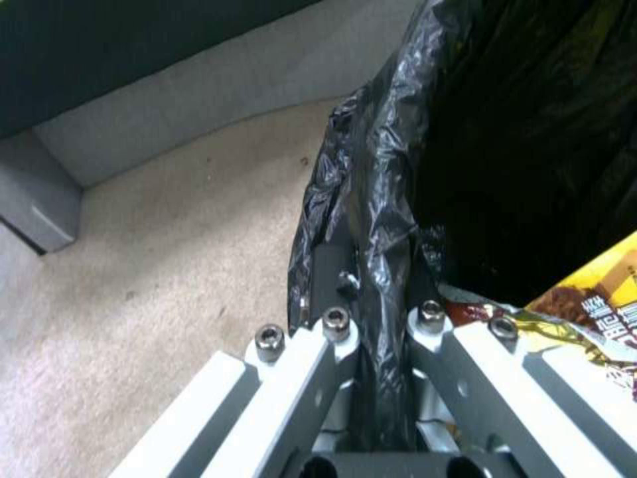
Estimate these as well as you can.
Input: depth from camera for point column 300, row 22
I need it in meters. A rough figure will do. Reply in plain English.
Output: From the lens, point column 300, row 22 is about 0.53 meters away.
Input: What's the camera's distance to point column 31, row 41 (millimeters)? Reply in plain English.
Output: Point column 31, row 41 has a depth from the camera of 372 millimeters.
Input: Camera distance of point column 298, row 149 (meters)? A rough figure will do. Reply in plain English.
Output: The estimated depth of point column 298, row 149 from the camera is 0.57 meters.
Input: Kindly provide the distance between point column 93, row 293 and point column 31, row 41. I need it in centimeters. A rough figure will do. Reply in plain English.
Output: A string stretched from point column 93, row 293 to point column 31, row 41 would measure 26 centimeters.
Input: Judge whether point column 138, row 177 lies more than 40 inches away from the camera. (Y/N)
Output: N
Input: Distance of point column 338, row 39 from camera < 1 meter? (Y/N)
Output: Y
